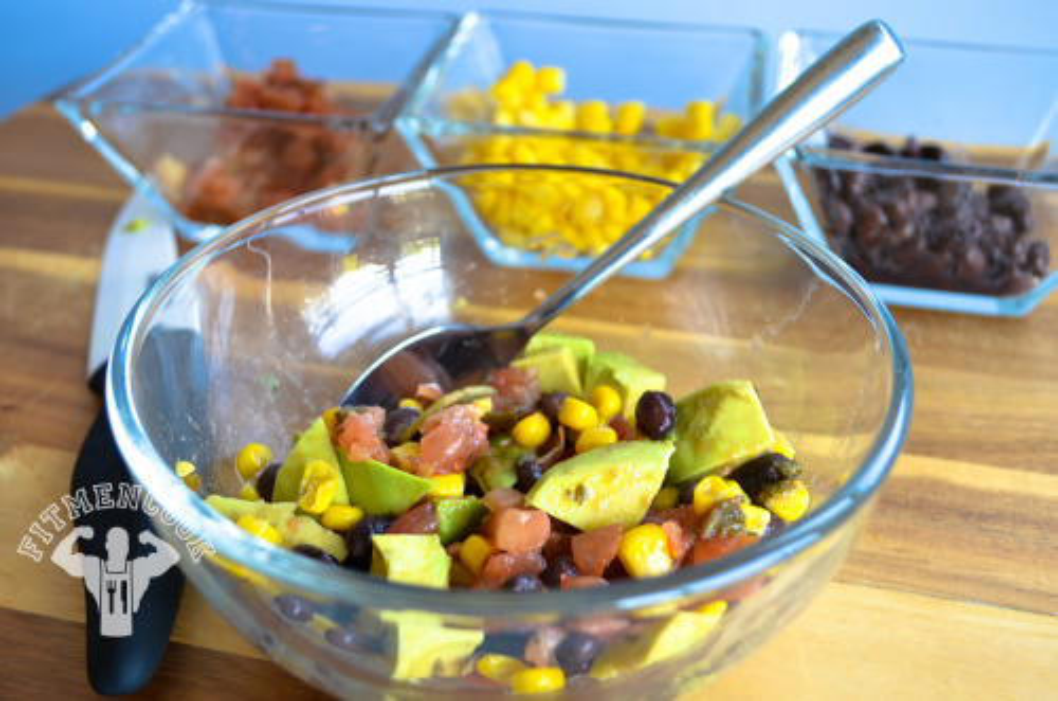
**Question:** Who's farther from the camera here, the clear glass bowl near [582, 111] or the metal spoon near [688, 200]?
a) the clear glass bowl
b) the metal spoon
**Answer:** a)

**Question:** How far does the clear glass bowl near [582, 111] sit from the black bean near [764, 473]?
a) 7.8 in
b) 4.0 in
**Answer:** a)

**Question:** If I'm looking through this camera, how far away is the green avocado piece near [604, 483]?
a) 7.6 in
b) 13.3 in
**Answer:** b)

